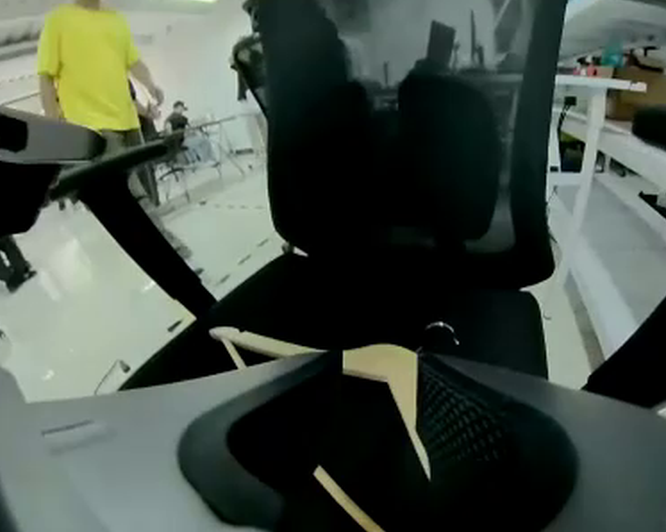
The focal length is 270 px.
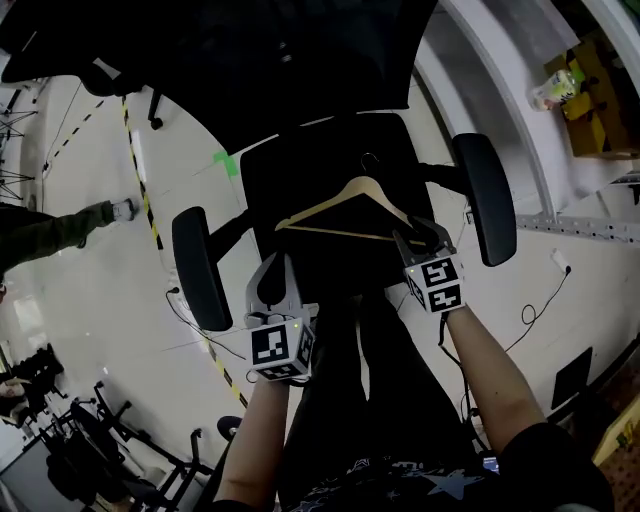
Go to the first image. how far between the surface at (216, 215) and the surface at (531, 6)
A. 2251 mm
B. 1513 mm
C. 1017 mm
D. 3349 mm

A

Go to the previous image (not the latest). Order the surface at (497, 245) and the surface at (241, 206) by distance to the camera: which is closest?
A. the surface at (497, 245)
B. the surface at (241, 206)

A

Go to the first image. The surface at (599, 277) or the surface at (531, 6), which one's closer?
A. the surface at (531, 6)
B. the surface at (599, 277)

A

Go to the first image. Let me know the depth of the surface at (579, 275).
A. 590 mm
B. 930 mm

A

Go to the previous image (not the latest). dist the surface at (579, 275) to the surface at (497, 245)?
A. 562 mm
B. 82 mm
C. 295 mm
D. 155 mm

A

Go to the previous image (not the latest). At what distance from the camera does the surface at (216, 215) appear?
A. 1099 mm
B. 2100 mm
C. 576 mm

B

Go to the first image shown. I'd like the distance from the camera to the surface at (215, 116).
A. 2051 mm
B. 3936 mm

B

